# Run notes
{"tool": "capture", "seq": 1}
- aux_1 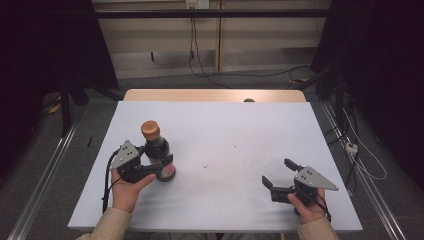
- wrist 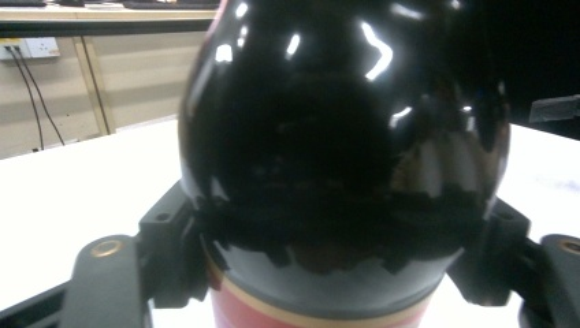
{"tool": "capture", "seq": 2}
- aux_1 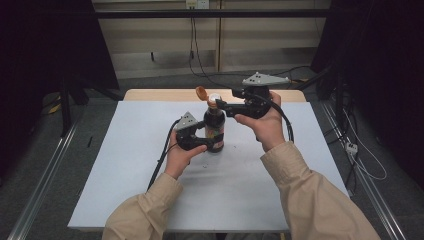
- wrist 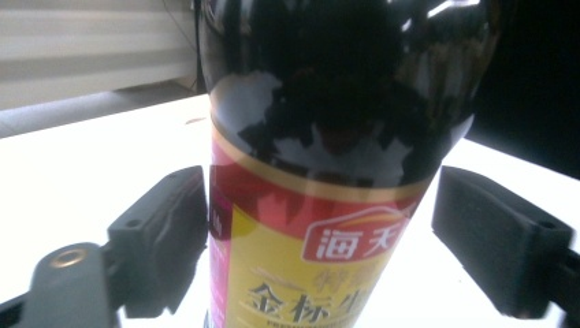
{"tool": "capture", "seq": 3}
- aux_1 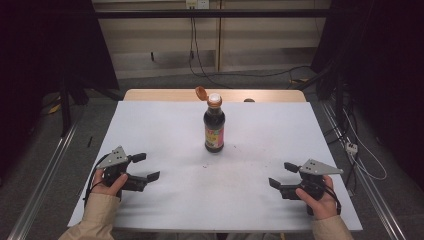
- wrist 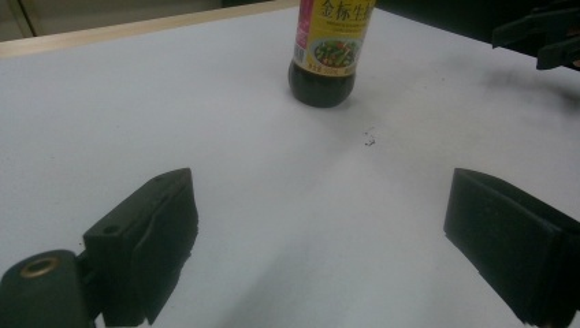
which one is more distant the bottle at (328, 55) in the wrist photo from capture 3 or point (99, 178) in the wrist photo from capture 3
the bottle at (328, 55) in the wrist photo from capture 3

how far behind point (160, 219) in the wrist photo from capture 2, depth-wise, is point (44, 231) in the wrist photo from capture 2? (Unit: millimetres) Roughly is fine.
120 millimetres

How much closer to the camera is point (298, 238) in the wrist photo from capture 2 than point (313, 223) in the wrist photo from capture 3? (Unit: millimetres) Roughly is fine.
120 millimetres

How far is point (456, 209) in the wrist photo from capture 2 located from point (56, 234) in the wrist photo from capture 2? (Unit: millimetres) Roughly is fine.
223 millimetres

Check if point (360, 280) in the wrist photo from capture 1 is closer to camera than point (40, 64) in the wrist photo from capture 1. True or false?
true

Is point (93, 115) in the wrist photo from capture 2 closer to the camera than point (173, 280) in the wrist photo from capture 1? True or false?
false

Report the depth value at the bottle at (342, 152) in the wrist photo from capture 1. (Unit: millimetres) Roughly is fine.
50 millimetres

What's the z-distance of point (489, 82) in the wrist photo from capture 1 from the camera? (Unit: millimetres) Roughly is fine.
55 millimetres

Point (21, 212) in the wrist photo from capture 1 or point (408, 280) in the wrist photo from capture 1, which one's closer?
point (408, 280) in the wrist photo from capture 1

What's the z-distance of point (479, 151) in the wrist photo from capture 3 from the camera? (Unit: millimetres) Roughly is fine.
267 millimetres

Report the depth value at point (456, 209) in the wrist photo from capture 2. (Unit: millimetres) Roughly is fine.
87 millimetres

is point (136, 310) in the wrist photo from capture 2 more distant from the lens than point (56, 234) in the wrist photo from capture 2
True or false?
false

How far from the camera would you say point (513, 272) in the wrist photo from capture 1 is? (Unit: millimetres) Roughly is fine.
70 millimetres

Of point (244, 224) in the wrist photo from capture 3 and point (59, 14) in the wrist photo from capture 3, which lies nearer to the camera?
point (244, 224) in the wrist photo from capture 3

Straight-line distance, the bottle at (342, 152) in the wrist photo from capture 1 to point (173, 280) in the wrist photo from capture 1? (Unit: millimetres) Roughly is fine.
54 millimetres

